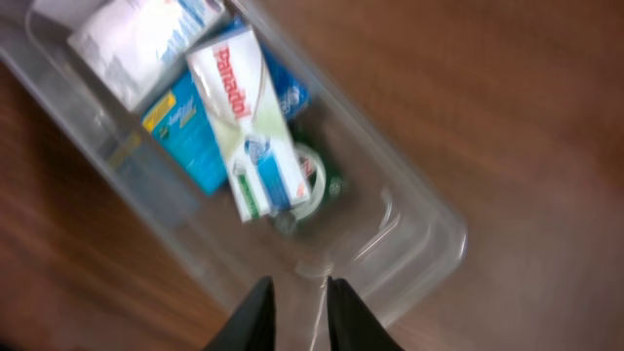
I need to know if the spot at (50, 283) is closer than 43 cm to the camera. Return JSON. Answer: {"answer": true}
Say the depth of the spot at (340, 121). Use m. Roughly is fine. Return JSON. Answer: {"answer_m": 0.27}
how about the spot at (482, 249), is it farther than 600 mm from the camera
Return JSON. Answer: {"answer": false}
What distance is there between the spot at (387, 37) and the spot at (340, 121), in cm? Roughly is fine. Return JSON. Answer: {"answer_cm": 8}
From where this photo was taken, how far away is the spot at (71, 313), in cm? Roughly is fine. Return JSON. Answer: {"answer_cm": 30}
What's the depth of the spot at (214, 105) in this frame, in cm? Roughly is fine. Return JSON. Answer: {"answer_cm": 22}
